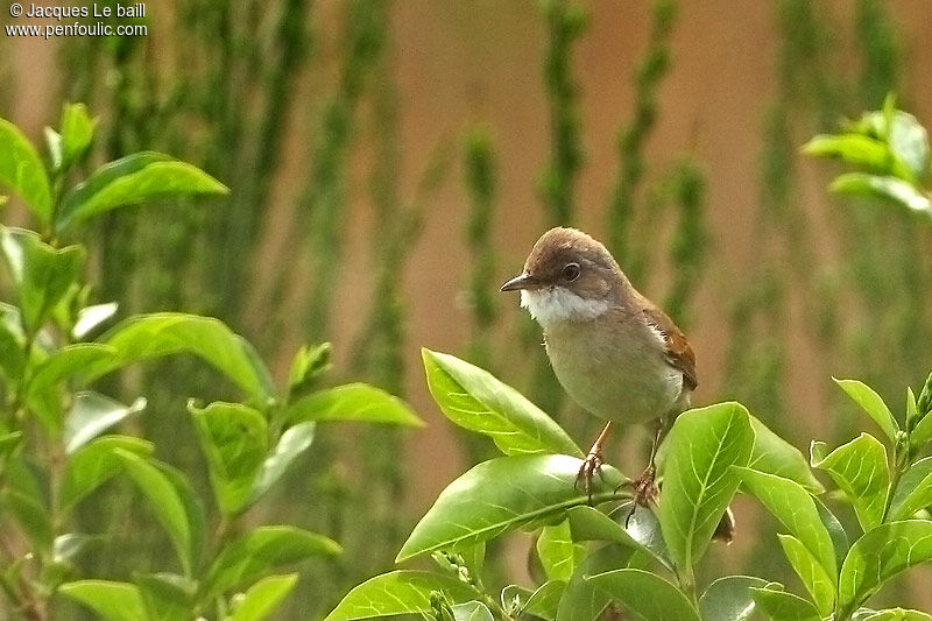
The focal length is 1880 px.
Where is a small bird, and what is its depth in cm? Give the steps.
Pixel: (606, 341)
Edges: (548, 232), (655, 498)
Span in the image = √((655 - 548)² + (498 - 232)²) = 287 px
Actual span ≈ 7.8 cm
Distance = focal length × actual span / span in the image = 1880 × 7.8 / 287 = 51.1 cm
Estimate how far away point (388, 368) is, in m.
0.66
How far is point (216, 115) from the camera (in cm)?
60.3
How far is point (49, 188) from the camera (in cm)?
39.2
